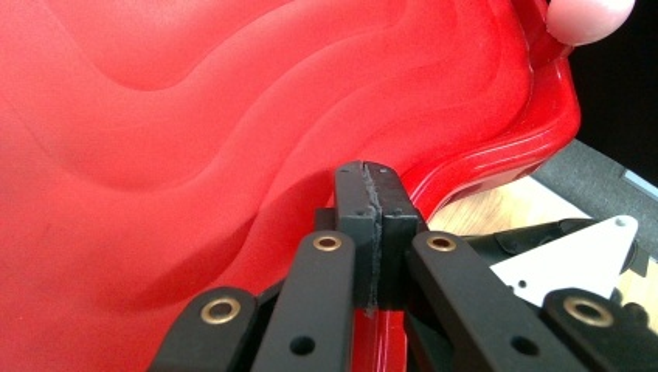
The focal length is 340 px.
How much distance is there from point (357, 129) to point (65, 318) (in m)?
0.099

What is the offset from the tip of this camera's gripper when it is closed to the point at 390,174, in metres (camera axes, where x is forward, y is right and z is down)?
(-0.011, 0.008, -0.005)

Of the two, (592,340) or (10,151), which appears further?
(10,151)

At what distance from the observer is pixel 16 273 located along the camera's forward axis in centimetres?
7.4

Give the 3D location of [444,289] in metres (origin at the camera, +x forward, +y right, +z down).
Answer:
(0.060, 0.020, 0.018)

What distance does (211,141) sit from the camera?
0.319 ft

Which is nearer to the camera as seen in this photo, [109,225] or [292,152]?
[109,225]

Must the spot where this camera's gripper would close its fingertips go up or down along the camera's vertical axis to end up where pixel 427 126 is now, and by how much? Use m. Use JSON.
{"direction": "up", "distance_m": 0.026}

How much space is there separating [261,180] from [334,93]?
42 millimetres

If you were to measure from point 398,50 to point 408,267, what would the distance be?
0.306 feet

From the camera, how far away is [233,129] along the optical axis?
10.1 cm

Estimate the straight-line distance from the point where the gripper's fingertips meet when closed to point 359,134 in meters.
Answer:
0.023

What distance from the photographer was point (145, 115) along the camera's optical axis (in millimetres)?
90

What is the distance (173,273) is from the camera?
0.291 ft

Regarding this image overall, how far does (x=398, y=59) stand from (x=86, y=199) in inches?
4.54

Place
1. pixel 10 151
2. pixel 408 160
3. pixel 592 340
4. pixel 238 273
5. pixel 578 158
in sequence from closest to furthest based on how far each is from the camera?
pixel 592 340 < pixel 10 151 < pixel 238 273 < pixel 408 160 < pixel 578 158

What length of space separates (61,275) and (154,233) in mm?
21

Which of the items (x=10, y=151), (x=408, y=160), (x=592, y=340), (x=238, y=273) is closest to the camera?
(x=592, y=340)

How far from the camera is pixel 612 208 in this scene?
4.422 ft

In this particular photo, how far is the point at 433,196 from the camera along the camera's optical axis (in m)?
0.116

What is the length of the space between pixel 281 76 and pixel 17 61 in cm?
6.6

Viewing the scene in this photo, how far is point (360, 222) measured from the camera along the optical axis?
0.080 m

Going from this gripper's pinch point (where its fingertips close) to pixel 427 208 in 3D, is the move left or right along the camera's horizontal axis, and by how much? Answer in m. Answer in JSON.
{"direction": "right", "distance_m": 0.021}

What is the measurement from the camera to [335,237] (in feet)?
0.248

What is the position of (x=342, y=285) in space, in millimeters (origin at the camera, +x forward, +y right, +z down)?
(61, 2, 18)

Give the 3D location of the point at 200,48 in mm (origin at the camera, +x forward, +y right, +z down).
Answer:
(99, -38, -41)

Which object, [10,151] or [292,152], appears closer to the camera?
[10,151]
